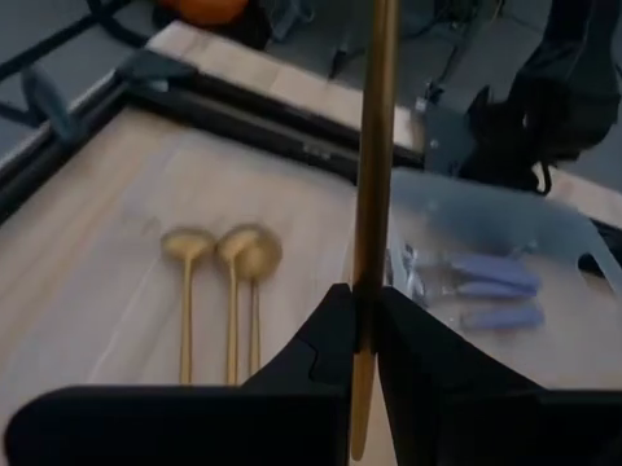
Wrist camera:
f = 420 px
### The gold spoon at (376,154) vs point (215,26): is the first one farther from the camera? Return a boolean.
false

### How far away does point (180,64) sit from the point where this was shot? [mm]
439 mm

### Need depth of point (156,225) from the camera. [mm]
327 mm

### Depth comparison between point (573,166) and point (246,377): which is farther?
point (573,166)

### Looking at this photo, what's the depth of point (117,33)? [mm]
2007 mm

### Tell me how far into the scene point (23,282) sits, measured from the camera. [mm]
274 mm

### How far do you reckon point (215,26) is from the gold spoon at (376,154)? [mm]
2424 mm

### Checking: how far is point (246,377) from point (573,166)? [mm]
2646 mm

